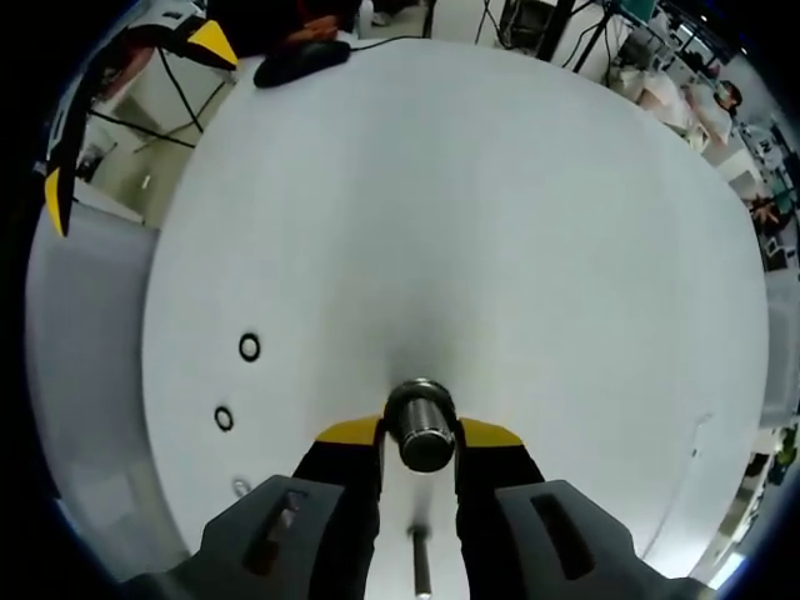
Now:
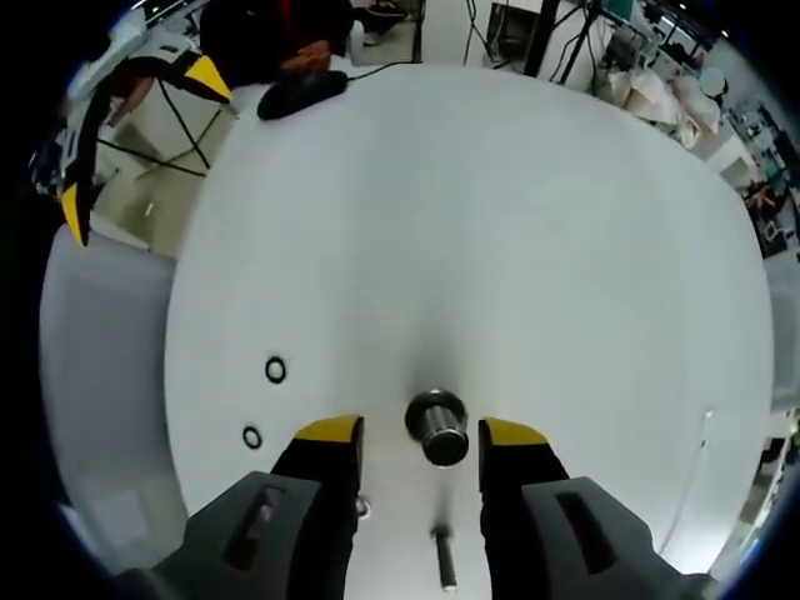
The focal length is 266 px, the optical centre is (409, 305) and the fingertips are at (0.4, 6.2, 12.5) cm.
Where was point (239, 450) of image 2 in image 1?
[211, 432]
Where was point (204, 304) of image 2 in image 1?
[184, 277]
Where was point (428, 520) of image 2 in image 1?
[405, 518]
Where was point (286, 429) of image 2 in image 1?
[260, 412]
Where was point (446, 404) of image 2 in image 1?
[432, 397]
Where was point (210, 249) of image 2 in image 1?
[194, 220]
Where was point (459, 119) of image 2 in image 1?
[464, 95]
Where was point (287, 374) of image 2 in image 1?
[261, 352]
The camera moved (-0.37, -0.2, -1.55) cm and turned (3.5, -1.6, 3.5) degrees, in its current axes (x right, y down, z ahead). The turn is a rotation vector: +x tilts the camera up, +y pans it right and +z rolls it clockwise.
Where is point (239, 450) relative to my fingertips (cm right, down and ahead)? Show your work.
Match in image 1: (211, 432)
Lens distortion: too large to triangulate
Depth by eye: about 15.4 cm
Right of the camera: about -13.4 cm
Down from the camera: about 11.4 cm
Offset = (right, down, depth) - fingertips = (-13.4, 11.4, 15.4) - (0.4, 6.2, 12.5) = (-13.8, 5.2, 2.9) cm
Between the fingers? no
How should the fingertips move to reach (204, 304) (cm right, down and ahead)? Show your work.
Match in image 1: (184, 277)
Lens distortion: too large to triangulate
Depth by eye: about 17.9 cm
Right of the camera: about -17.7 cm
Down from the camera: about -0.1 cm
Offset = (right, down, depth) - fingertips = (-17.7, -0.1, 17.9) - (0.4, 6.2, 12.5) = (-18.1, -6.3, 5.4) cm
Between the fingers? no
